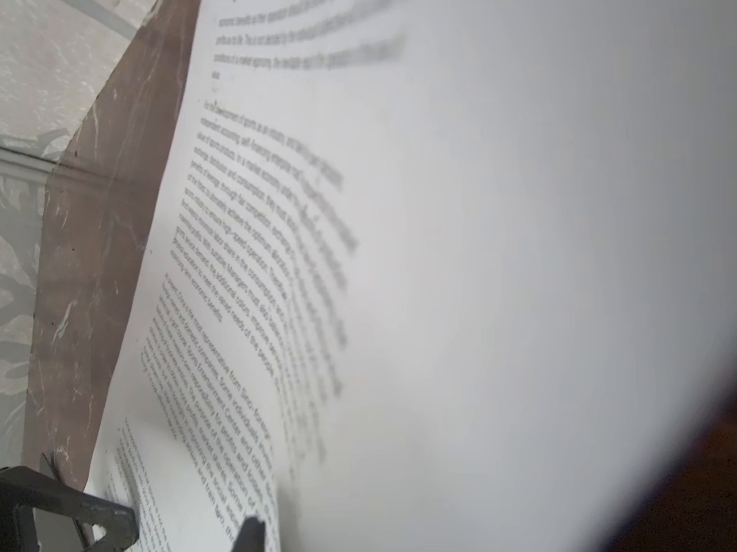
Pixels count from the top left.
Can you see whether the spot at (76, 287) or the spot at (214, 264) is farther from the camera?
I'd go with the spot at (76, 287).
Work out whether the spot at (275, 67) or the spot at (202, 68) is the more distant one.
The spot at (202, 68) is more distant.
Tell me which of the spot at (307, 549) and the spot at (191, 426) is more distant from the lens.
That would be the spot at (191, 426).
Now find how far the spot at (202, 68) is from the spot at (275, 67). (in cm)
About 6.5 cm.
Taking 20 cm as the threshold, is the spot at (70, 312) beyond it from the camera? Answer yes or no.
Yes.
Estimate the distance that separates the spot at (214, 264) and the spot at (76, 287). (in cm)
Estimated: 24.4 cm.
